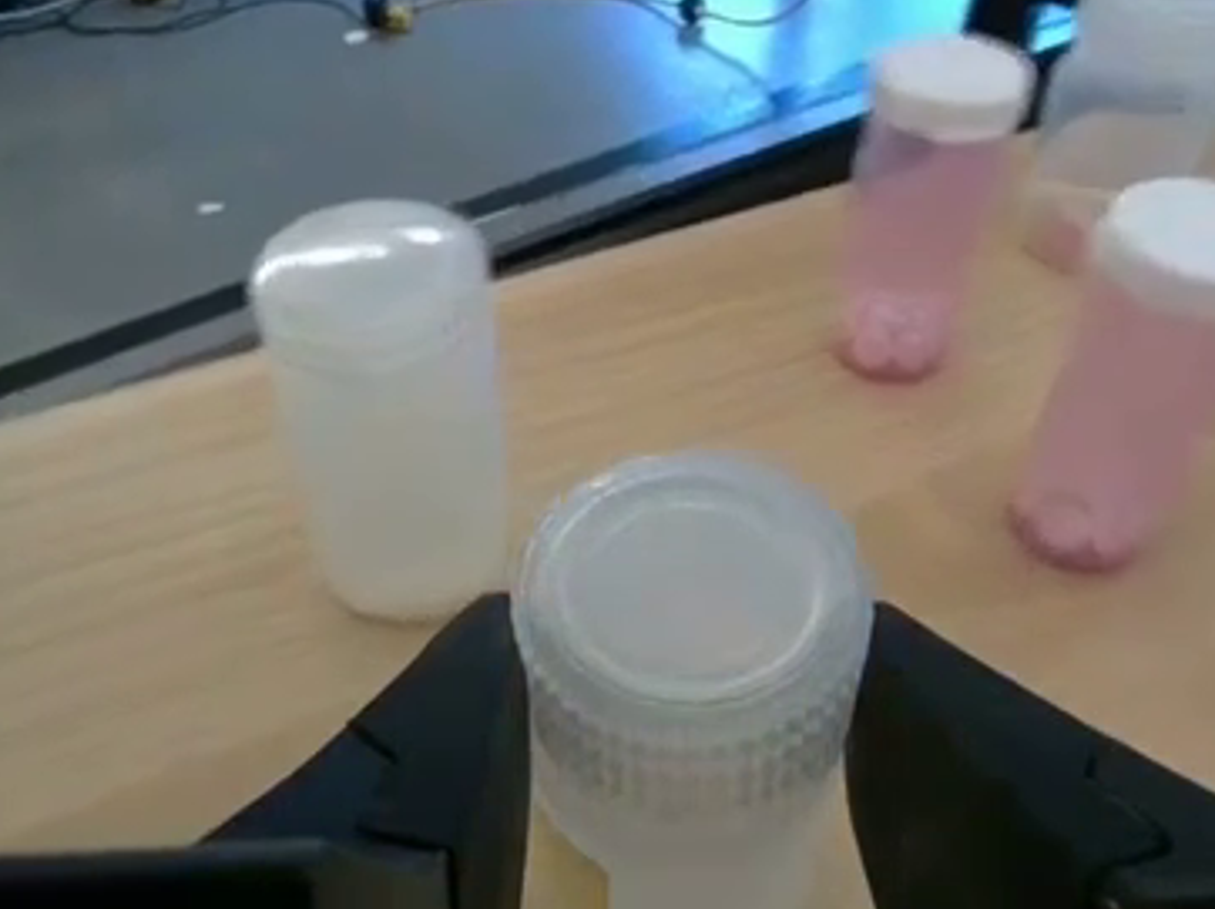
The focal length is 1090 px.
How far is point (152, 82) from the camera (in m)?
2.261
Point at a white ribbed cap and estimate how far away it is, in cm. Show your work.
Pixel: (948, 82)
Endpoints: (870, 88), (1028, 88)
Apparent size = 1028 − 870 = 158 px
Physical size ≈ 2.5 cm
Distance = focal length × physical size / apparent size = 1090 × 2.5 / 158 = 17.2 cm
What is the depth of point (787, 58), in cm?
238.4
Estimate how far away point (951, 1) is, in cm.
262.1
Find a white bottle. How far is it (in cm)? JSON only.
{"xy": [374, 300], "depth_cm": 14.2}
